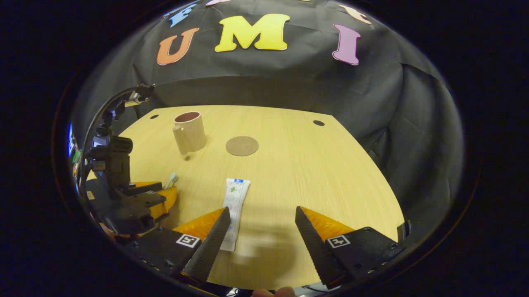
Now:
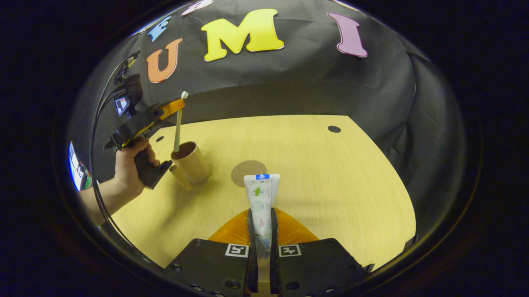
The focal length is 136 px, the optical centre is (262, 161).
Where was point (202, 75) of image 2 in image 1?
[209, 63]
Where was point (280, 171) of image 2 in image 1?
[269, 145]
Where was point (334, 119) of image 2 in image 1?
[319, 116]
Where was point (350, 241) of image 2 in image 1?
[334, 207]
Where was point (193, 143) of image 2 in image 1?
[196, 113]
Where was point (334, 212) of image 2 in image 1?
[317, 180]
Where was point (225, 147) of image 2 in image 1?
[220, 125]
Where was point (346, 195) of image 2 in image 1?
[327, 169]
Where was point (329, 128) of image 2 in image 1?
[314, 121]
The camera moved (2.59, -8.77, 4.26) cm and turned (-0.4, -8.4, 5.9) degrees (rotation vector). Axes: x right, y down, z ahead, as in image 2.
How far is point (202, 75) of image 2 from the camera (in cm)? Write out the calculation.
Match in image 1: (209, 63)
Lens distortion: too large to triangulate
Depth ≈ 47.0 cm
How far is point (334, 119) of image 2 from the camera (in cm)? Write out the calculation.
Match in image 1: (319, 116)
Lens distortion: too large to triangulate
Depth ≈ 53.4 cm
